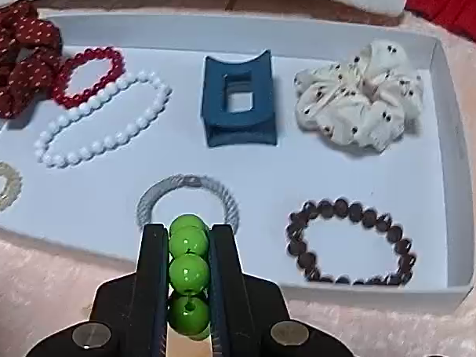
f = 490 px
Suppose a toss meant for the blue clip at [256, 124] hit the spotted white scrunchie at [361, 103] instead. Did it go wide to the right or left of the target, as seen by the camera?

Right

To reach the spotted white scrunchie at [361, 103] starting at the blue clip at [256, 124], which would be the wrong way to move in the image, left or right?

Left

